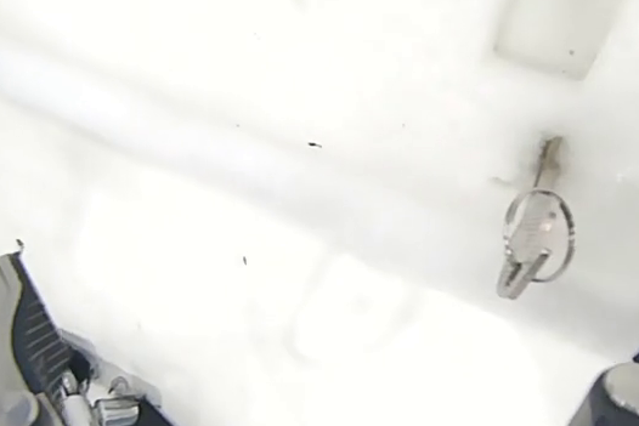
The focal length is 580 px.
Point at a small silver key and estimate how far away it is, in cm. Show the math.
Pixel: (533, 223)
Edge pixels: (506, 214), (573, 222)
Span in the image = √((573 - 506)² + (222 - 214)²) = 67 px
Actual span ≈ 1.6 cm
Distance = focal length × actual span / span in the image = 580 × 1.6 / 67 = 13.9 cm
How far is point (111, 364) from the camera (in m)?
0.297
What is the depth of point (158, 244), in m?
0.252
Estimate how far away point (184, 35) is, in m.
0.167
